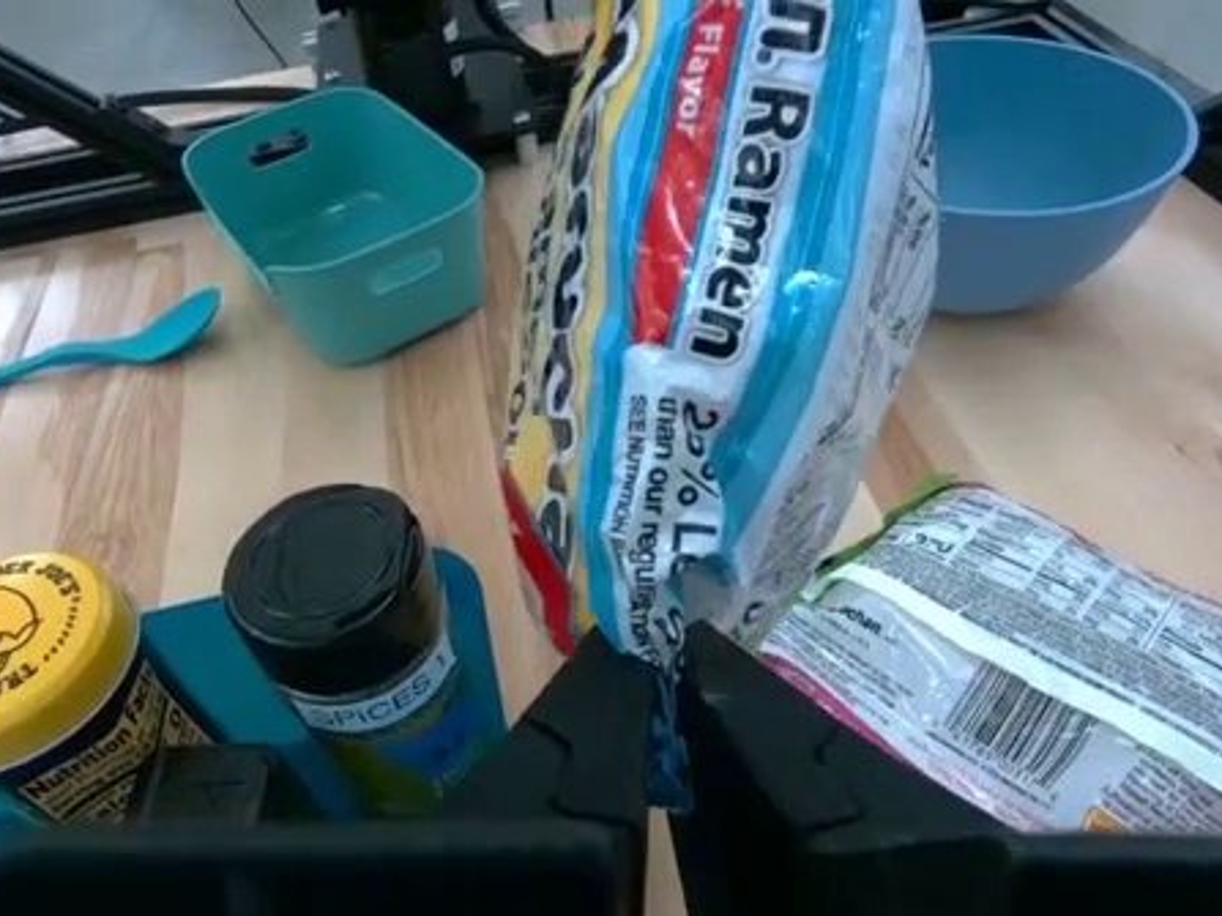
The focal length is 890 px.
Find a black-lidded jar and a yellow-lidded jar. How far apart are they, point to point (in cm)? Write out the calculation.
Black-lidded jar: pixel (334, 600), depth ≈ 18.4 cm
Yellow-lidded jar: pixel (23, 701), depth ≈ 17.1 cm
Difference across the image ≈ 6.0 cm
Depth difference = 18.4 - 17.1 = 1.3 cm
Distance = √(difference across the image² + depth difference²) = √(6.0² + 1.3²) = 6.1 cm
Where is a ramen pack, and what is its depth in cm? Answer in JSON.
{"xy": [734, 250], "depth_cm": 8.7}
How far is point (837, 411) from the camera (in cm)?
9.6
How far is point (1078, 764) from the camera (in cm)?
21.3
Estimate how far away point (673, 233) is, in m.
0.09
